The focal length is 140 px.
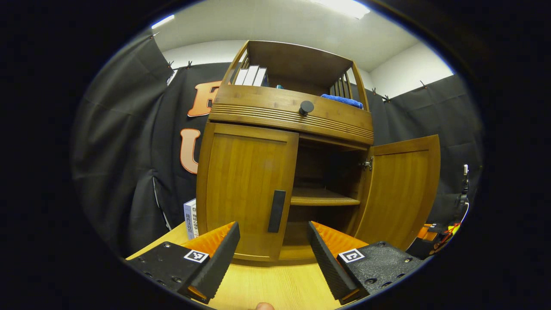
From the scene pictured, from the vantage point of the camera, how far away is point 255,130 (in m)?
0.375

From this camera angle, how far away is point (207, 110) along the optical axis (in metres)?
0.765

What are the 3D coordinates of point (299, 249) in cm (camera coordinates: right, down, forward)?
(10.7, 44.4, 45.4)

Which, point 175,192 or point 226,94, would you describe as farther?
point 175,192

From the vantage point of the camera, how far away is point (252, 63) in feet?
2.168

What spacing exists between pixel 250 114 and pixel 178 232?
2.448 feet

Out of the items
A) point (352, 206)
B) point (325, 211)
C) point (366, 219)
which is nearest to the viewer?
point (366, 219)

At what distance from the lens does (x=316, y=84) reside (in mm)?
813

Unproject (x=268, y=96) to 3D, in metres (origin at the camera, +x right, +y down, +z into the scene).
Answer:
(-0.018, -0.216, 0.390)

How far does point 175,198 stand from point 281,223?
2.925 feet

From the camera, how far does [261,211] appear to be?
370 mm

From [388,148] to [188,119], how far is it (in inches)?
41.45

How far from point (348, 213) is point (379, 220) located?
0.188 meters

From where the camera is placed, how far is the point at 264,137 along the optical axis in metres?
0.378

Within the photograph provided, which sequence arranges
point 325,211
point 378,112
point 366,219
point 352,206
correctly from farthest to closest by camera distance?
point 378,112 > point 325,211 > point 352,206 > point 366,219

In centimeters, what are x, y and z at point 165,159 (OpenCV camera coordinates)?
(-75.9, 2.1, 74.4)

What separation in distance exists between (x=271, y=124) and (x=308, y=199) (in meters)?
0.293

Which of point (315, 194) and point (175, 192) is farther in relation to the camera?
point (175, 192)

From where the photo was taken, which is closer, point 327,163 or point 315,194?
point 315,194

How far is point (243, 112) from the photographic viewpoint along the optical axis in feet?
1.238

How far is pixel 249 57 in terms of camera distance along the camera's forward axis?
0.588 m

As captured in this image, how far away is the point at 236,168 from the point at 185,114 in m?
0.728

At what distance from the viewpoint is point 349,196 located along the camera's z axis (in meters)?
0.483
